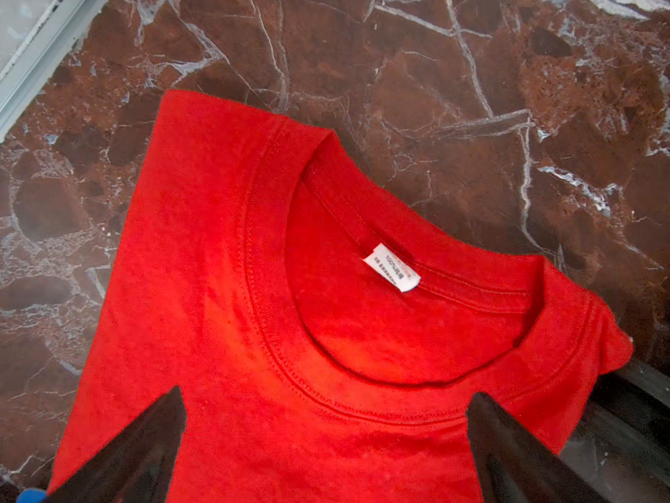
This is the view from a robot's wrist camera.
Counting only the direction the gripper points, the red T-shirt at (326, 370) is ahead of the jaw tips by 5.5 cm.
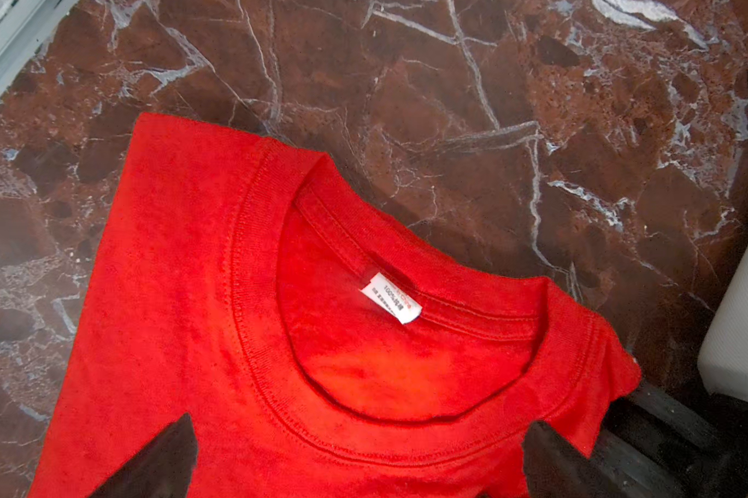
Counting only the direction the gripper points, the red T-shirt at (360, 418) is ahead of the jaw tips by 5.9 cm.
